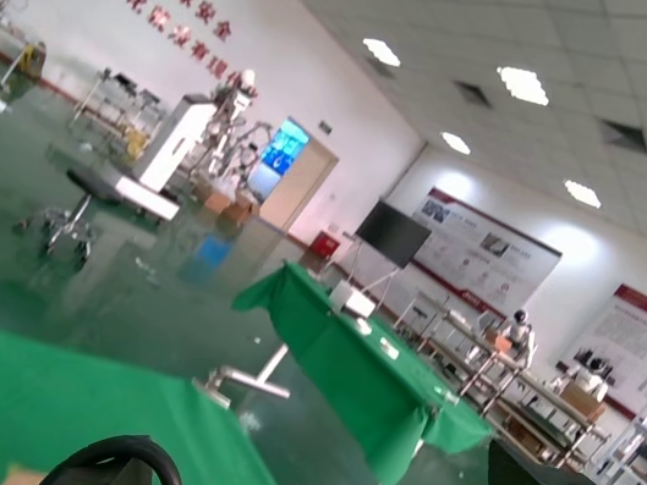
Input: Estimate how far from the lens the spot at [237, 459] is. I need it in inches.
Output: Close to 26.0 in.
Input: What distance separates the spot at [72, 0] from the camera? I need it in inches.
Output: Roughly 208.3 in from the viewpoint.
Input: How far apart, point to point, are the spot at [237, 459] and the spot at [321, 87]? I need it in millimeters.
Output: They're about 6422 mm apart.
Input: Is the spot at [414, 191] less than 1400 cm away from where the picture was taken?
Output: Yes.
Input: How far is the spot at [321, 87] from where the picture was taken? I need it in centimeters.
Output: Looks like 660.5 cm.
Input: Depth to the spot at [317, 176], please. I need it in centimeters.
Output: It's 688.1 cm away.
